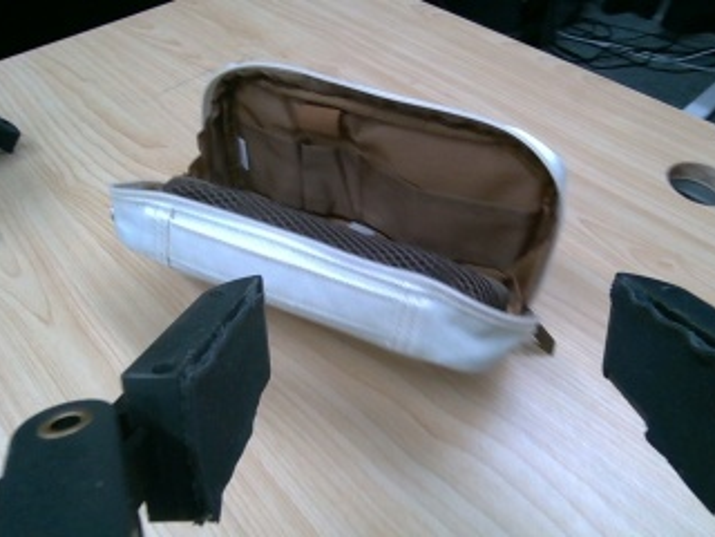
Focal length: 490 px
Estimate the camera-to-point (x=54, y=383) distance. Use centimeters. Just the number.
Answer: 26.9
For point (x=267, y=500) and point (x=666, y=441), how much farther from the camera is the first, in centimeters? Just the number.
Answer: 15.3
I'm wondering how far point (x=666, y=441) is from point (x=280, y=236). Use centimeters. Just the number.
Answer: 16.8
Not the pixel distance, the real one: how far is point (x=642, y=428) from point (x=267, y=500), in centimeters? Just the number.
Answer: 19.0
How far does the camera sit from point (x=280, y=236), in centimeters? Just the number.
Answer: 21.5
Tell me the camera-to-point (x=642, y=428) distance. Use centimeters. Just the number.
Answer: 23.8
